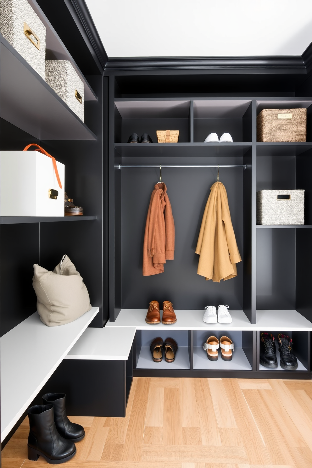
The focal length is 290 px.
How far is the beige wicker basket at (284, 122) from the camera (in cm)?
220.9
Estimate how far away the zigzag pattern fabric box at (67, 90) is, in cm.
157.0
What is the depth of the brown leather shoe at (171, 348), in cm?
234.0
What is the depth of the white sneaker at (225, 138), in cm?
221.1
